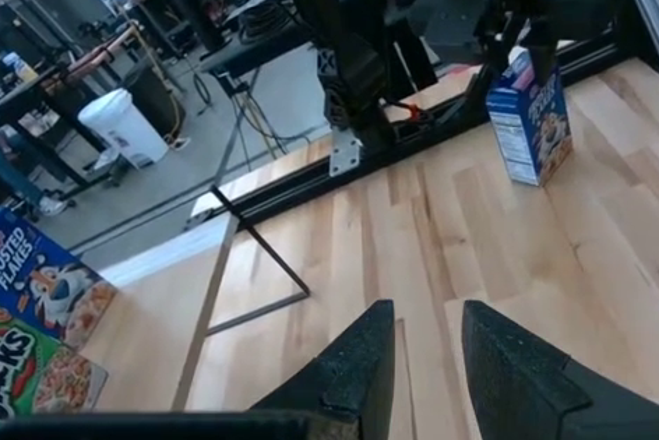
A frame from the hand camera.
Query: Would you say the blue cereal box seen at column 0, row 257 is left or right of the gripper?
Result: Pretty sure it's left.
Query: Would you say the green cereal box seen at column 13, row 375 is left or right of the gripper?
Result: Pretty sure it's left.
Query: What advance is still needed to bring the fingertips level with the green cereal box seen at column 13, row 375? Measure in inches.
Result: It's 5.9 inches.
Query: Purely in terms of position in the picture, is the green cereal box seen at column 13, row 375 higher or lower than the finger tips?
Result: In the picture, the green cereal box seen at column 13, row 375 appears lower than the finger tips.
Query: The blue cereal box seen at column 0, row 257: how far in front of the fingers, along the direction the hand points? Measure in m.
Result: Looks like 0.241 meters.
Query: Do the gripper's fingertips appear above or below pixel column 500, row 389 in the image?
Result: In the image, the gripper's fingertips are above pixel column 500, row 389.
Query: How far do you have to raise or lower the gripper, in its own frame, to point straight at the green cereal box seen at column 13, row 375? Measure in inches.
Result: Move 5.1 inches down.
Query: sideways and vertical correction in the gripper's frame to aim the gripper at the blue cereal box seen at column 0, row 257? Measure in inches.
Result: The gripper should go 12.9 inches left and 3.3 inches down.
